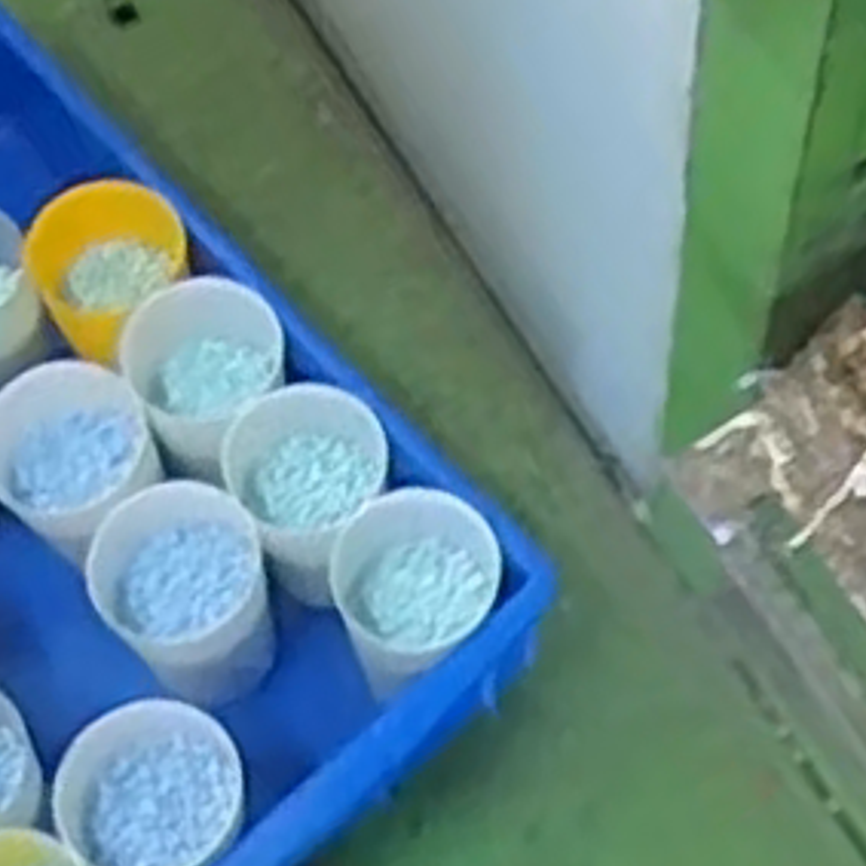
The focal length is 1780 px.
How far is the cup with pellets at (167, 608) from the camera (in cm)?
72.5
